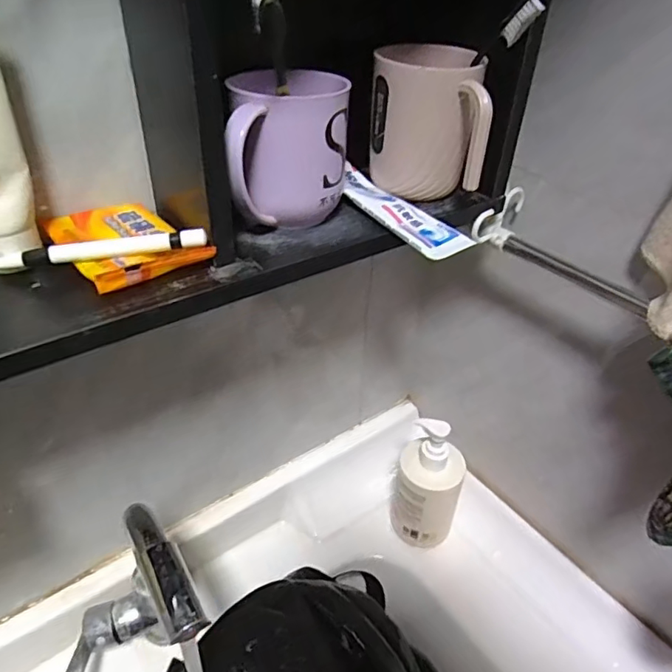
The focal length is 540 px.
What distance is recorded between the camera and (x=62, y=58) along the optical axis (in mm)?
330

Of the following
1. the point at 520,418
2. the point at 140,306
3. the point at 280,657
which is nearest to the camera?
the point at 140,306

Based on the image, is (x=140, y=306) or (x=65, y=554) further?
(x=65, y=554)

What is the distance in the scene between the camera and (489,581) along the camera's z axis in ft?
2.10

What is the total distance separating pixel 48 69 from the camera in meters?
0.33

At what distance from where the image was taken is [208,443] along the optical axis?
2.034 feet

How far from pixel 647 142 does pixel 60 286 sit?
17.25 inches

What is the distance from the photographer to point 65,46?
32.8 centimetres

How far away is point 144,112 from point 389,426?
0.54 m

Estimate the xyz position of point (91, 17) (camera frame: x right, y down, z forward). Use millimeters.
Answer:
(-149, -194, 328)

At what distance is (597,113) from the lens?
1.465 feet

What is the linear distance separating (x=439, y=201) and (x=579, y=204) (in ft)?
0.46

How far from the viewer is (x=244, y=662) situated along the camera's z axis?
472mm

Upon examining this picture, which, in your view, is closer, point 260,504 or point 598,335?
point 598,335

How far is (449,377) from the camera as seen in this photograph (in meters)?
0.69

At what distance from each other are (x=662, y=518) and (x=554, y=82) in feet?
1.19

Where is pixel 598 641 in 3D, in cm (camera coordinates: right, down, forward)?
(28.2, 32.8, 57.8)

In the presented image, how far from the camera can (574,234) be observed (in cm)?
50.3

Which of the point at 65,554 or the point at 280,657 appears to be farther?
the point at 65,554

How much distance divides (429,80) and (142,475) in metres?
0.47

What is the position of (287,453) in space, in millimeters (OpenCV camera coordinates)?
(-63, 152, 699)

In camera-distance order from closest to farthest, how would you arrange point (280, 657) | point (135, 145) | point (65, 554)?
point (135, 145)
point (280, 657)
point (65, 554)

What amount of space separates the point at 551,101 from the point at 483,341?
10.59 inches
